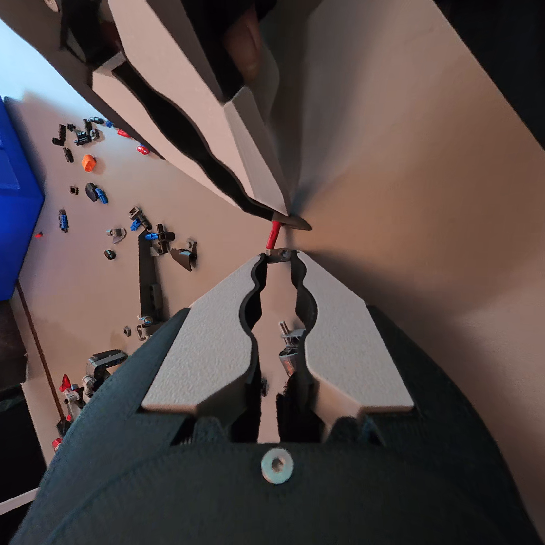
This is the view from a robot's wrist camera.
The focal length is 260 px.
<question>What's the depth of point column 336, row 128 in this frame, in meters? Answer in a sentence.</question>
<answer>In this image, the depth of point column 336, row 128 is roughly 0.137 m.</answer>
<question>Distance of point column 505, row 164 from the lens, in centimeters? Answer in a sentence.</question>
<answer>Point column 505, row 164 lies at roughly 10.1 cm from the camera.</answer>
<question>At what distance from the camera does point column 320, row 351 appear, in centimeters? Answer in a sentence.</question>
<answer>Seen from the camera, point column 320, row 351 lies at a depth of 7.6 cm.</answer>
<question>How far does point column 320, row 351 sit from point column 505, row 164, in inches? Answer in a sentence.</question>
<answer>Taking depth into account, point column 505, row 164 and point column 320, row 351 are 4.1 in apart.</answer>
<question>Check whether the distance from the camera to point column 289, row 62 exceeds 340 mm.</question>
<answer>Nope</answer>
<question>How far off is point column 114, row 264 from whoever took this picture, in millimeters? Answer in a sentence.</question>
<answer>From the lens, point column 114, row 264 is about 272 mm away.</answer>
